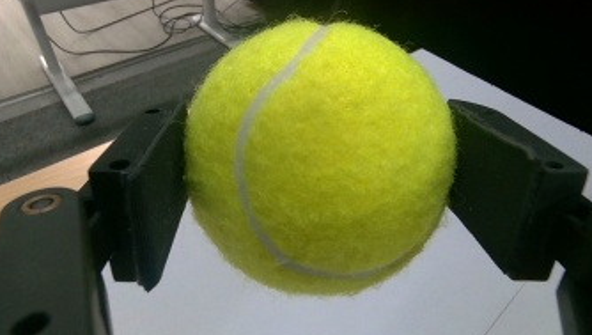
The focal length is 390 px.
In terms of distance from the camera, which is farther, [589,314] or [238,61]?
[238,61]

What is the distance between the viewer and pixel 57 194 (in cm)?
7.4

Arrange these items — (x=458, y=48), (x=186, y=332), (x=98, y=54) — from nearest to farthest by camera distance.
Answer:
(x=186, y=332)
(x=458, y=48)
(x=98, y=54)

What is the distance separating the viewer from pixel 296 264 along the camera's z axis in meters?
0.09

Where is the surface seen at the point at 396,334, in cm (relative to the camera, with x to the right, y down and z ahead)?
(7.5, 12.5, 29.2)

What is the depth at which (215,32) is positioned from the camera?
1.96 m

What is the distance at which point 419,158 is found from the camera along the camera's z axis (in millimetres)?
90

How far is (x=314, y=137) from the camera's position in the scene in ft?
0.28

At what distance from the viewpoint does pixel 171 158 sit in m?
0.10

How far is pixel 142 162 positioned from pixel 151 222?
13 millimetres

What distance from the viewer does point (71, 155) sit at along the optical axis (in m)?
1.33

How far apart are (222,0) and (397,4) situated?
1.14 metres

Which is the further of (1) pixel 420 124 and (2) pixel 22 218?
(1) pixel 420 124

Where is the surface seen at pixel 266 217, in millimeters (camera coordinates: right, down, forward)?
(-7, 11, 89)

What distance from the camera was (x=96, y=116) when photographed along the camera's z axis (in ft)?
4.85

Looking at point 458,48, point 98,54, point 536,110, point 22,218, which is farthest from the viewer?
point 98,54

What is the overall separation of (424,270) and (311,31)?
29.3cm

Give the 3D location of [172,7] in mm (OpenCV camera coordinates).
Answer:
(-722, -936, 2218)

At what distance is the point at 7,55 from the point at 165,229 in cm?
214.9

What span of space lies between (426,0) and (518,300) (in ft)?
4.10

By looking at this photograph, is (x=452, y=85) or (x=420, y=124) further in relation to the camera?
(x=452, y=85)

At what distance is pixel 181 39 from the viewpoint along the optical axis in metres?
1.96

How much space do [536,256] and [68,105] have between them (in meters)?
1.66
